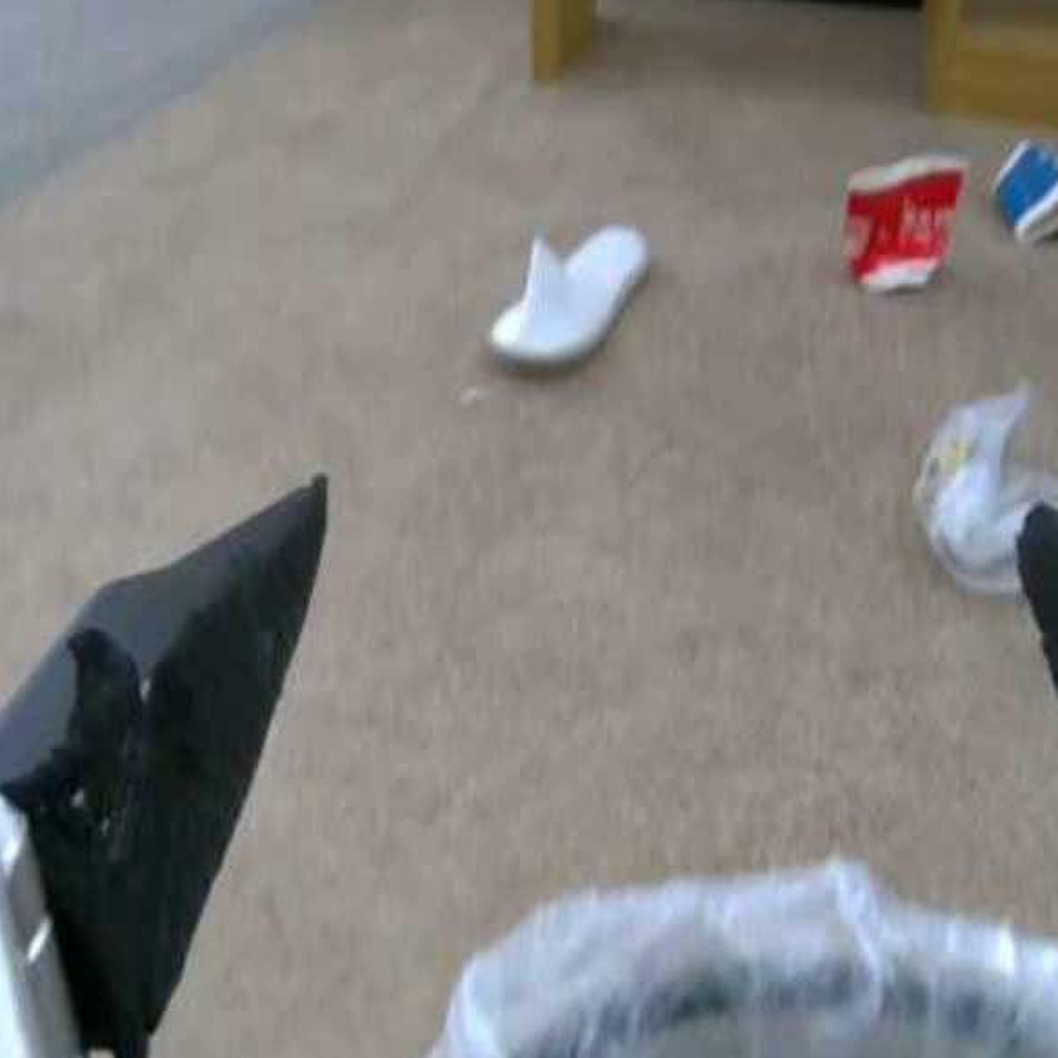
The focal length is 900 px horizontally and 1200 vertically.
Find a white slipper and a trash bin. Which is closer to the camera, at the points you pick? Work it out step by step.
White slipper: at (568, 309), depth ≈ 89.8 cm
Trash bin: at (786, 988), depth ≈ 17.8 cm
Comparison: 17.8 < 89.8
Answer: trash bin
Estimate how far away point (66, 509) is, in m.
0.728
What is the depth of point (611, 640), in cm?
64.0
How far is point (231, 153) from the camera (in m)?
1.259
